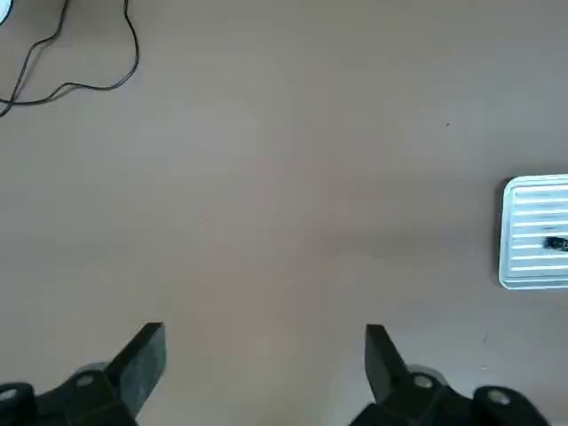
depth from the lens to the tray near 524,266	60.1 centimetres
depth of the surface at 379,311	62.6 centimetres
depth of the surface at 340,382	65.4 centimetres
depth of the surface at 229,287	62.8 centimetres
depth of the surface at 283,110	57.0 centimetres
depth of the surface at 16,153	59.7 centimetres
